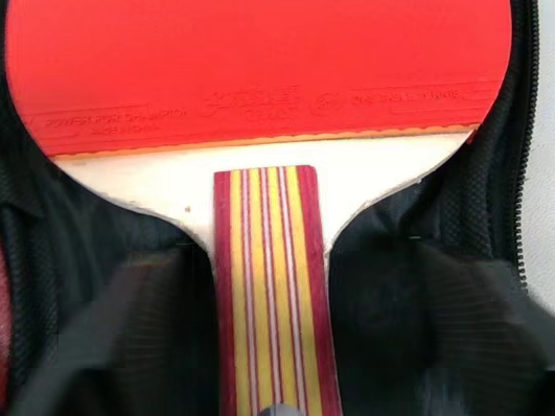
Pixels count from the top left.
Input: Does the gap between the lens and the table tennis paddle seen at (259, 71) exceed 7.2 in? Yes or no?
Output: No
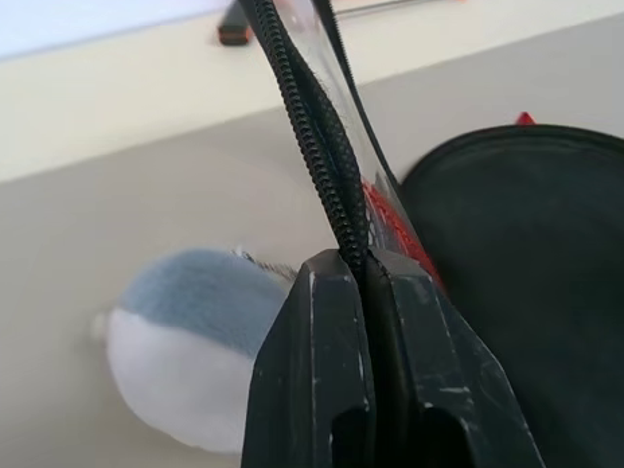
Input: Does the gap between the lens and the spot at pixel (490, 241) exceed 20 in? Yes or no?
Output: No
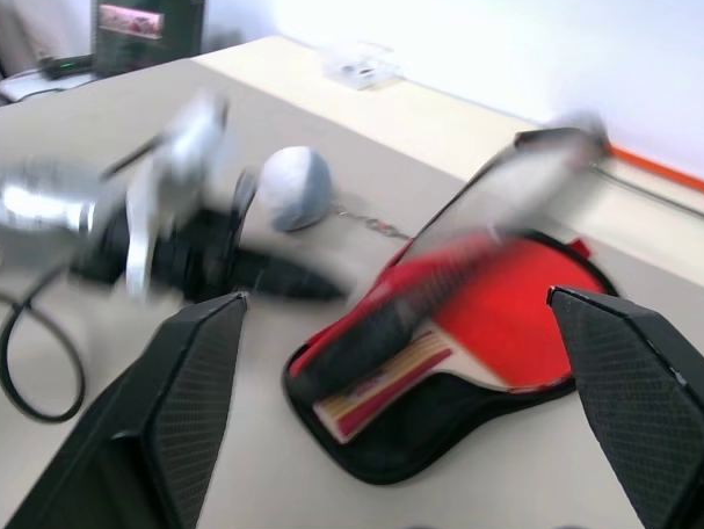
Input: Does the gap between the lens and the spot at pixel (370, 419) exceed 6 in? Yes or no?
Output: Yes
